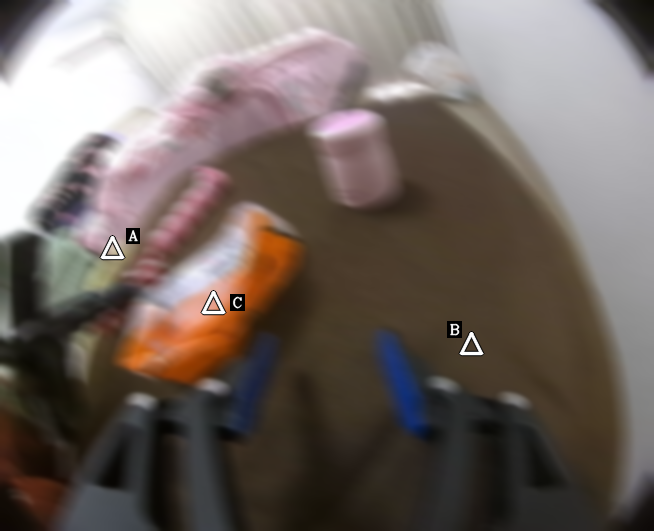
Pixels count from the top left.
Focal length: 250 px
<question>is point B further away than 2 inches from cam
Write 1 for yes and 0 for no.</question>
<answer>1</answer>
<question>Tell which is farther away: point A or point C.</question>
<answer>Point A.</answer>
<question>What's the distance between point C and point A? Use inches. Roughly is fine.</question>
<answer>About 59 inches.</answer>
